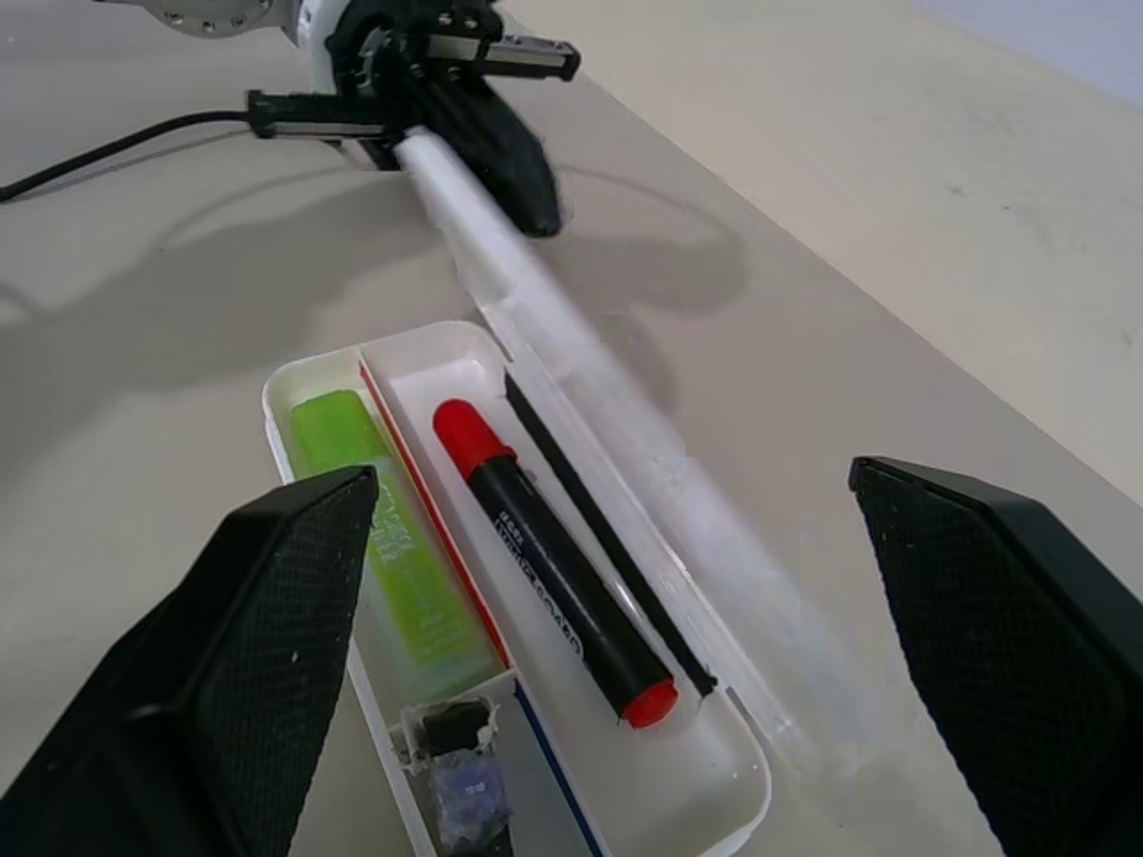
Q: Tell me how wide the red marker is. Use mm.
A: 17
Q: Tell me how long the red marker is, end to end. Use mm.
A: 126
